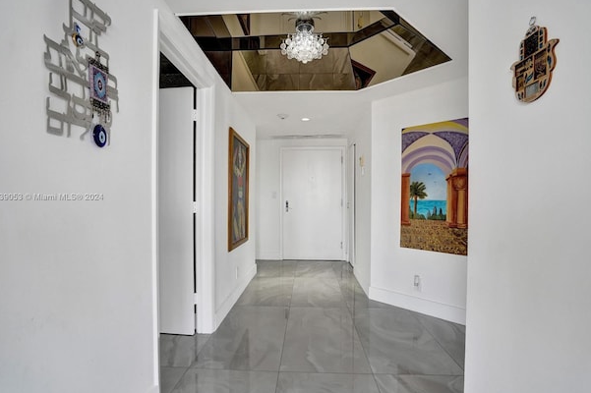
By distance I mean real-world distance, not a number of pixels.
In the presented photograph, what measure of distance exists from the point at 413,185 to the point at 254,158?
2.25 meters

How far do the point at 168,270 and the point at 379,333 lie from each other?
6.08 ft

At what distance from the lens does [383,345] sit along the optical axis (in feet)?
7.46

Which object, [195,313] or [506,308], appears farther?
[195,313]

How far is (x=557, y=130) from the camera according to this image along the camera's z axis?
0.83 metres

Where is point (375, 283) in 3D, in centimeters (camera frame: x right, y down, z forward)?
(91, 100, 333)

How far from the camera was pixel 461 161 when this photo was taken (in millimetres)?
2689

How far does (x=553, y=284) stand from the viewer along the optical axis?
838mm

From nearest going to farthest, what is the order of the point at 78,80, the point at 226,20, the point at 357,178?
1. the point at 78,80
2. the point at 226,20
3. the point at 357,178

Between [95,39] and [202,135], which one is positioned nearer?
[95,39]

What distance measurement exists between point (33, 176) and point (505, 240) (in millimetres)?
1560

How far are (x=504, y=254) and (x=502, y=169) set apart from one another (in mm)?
309

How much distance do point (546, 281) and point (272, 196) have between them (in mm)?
4585

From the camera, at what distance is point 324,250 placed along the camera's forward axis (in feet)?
17.3

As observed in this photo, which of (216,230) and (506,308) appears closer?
(506,308)

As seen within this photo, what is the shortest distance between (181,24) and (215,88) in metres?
0.70

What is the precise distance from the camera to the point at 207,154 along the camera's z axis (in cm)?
239

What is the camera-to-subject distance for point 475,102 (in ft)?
4.07

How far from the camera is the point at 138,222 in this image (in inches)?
53.9

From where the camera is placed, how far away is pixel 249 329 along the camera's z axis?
8.31 feet

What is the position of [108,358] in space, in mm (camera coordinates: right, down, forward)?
(-766, 662, 1171)

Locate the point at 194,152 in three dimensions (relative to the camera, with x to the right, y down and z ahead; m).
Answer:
(-0.84, -0.36, 2.38)

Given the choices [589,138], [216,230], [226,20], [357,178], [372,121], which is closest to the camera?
[589,138]
